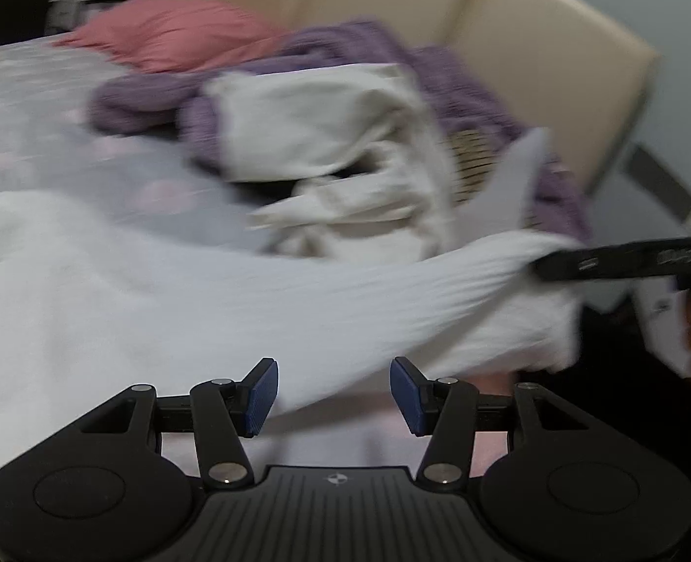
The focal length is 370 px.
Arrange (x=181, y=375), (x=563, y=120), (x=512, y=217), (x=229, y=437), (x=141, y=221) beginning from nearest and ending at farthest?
1. (x=229, y=437)
2. (x=181, y=375)
3. (x=141, y=221)
4. (x=512, y=217)
5. (x=563, y=120)

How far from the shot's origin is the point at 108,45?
0.68m

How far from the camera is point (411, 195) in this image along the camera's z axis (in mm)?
297

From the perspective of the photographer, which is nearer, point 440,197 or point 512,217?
point 440,197

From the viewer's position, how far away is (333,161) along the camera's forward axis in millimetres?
323

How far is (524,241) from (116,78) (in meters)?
0.52

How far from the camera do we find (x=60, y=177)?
0.932ft

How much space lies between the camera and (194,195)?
333 mm

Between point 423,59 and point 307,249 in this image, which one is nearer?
point 307,249

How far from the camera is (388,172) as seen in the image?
292mm

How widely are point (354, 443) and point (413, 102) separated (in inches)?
11.26

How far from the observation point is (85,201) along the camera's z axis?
0.27 meters

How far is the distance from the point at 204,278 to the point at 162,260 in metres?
0.04

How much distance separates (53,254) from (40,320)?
6.7 cm

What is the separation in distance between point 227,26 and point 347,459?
0.89 meters

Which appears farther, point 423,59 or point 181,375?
point 423,59

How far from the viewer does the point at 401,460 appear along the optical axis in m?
0.21

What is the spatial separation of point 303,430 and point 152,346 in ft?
0.35

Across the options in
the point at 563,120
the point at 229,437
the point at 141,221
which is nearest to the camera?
the point at 229,437

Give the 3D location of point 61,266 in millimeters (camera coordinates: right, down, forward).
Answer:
(-215, -11, 215)

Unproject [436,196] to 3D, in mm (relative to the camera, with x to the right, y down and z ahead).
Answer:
(79, -73, 304)

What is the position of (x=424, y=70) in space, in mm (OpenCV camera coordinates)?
(128, -332, 500)

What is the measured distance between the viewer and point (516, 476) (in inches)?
2.17
